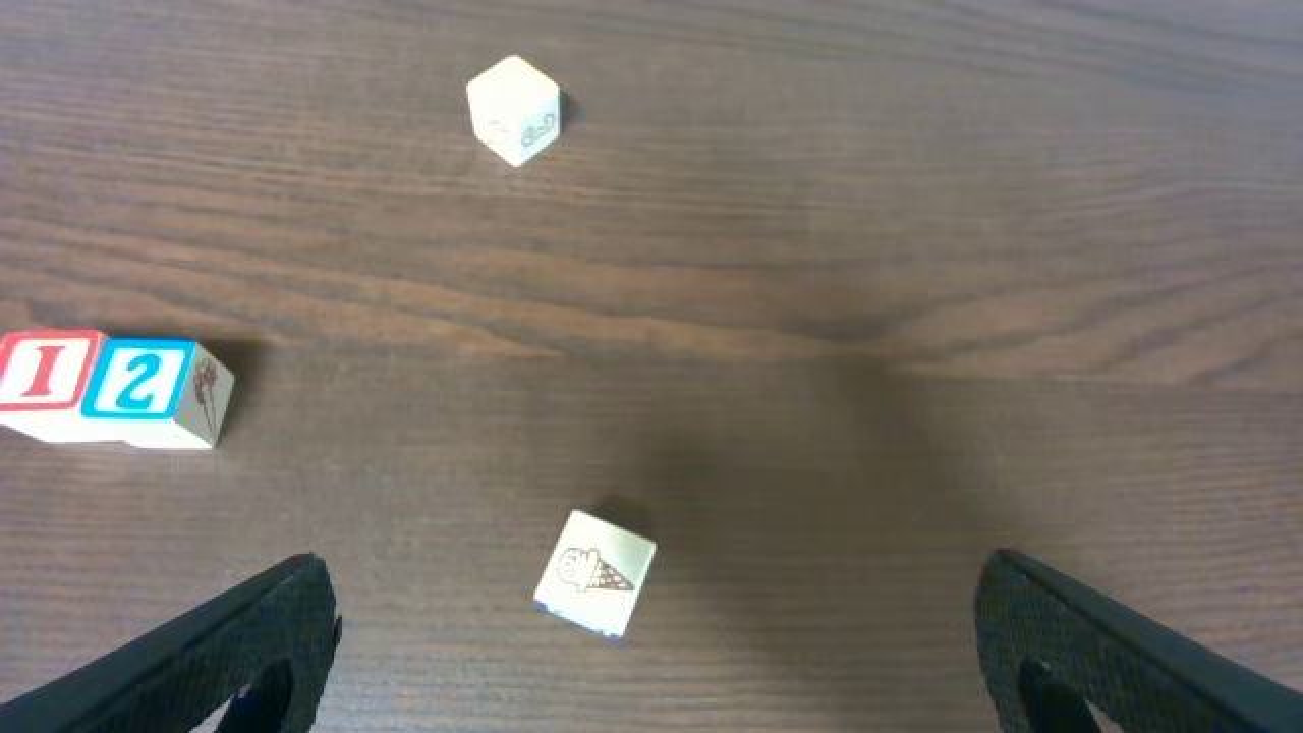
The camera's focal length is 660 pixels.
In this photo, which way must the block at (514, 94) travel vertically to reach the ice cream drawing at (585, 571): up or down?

down

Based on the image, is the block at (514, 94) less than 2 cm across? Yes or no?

no

